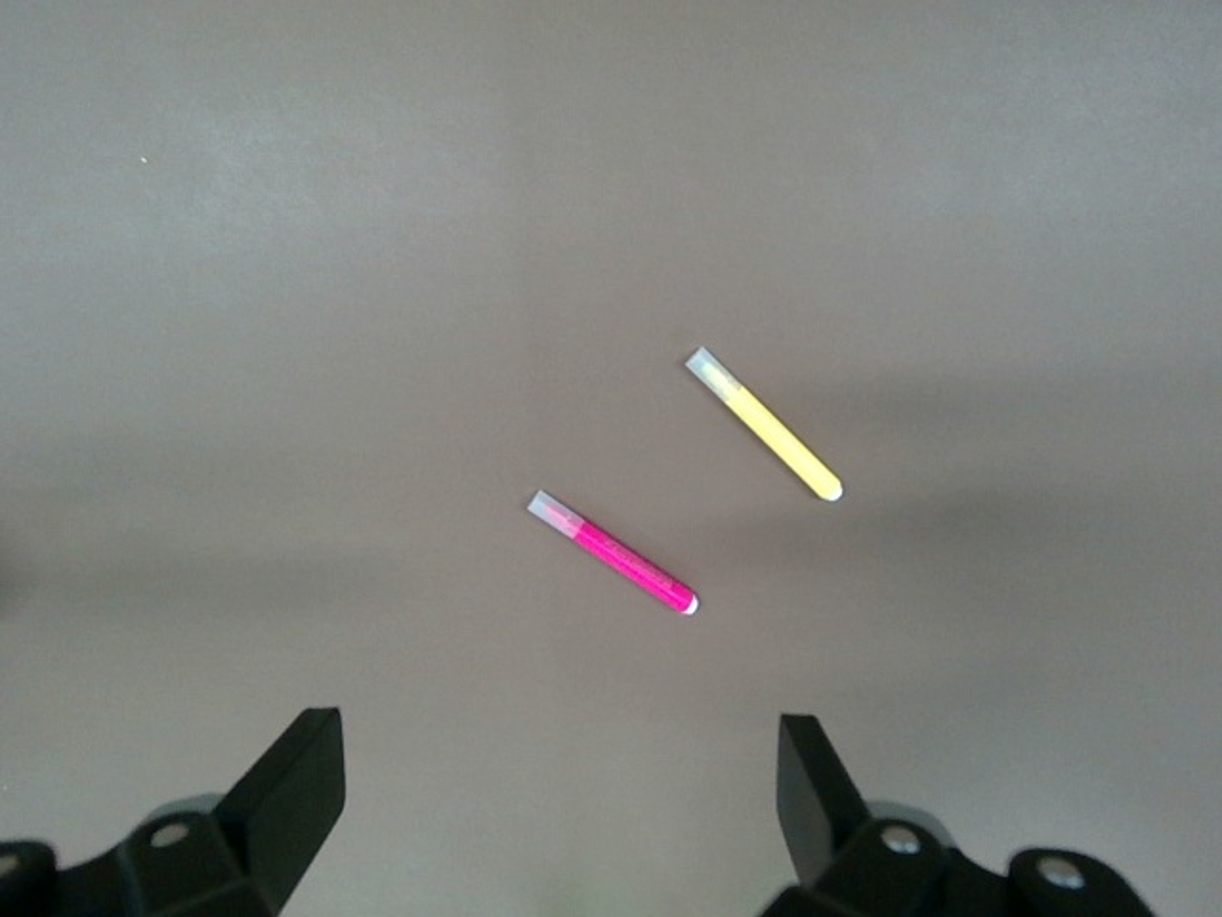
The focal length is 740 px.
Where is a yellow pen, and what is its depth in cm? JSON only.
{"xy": [749, 409], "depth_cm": 46.1}
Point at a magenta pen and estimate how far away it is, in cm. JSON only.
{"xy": [613, 553], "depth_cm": 48.5}
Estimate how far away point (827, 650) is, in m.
0.515
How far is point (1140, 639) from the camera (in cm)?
51.2
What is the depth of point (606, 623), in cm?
51.0
